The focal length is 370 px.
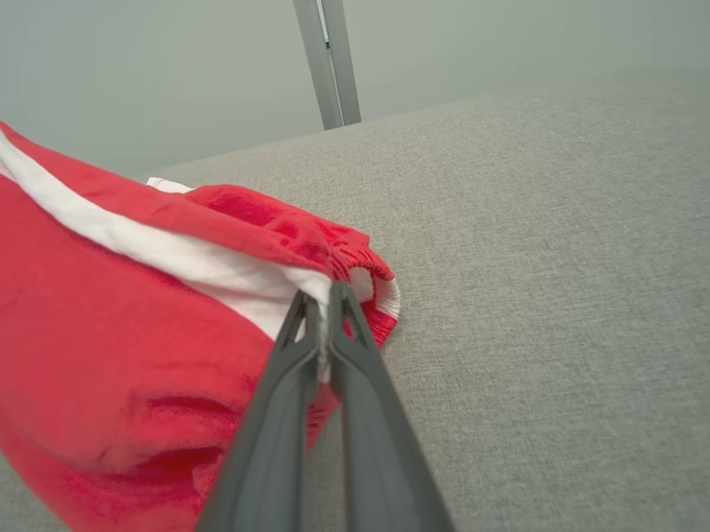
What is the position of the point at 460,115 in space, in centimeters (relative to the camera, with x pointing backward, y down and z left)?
(-36.3, -14.5, -10.1)

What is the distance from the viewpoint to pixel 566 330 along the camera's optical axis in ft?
0.557

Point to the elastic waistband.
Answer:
[367,267]

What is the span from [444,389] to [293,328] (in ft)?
0.313

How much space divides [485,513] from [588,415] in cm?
5.4

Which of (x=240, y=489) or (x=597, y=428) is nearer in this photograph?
(x=240, y=489)

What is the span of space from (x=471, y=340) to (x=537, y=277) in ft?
0.170

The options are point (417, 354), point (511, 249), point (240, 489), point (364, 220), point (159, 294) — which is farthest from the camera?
point (364, 220)

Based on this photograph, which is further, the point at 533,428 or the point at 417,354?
the point at 417,354

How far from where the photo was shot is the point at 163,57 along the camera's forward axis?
0.597 meters

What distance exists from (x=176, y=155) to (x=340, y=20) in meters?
0.405

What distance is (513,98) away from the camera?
375mm

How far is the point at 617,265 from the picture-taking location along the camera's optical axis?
0.190m

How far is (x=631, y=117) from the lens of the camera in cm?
30.0

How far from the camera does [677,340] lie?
6.27 inches

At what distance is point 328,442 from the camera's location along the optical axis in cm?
14.8

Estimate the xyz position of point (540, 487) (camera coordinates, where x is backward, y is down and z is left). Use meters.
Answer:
(-0.131, 0.077, -0.064)

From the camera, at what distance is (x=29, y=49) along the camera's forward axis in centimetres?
56.5
